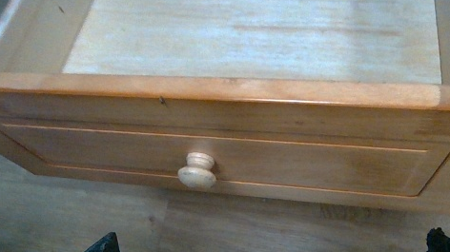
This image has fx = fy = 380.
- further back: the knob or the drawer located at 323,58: the drawer
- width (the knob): 2.0 centimetres
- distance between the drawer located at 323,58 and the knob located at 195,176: 15.5 centimetres
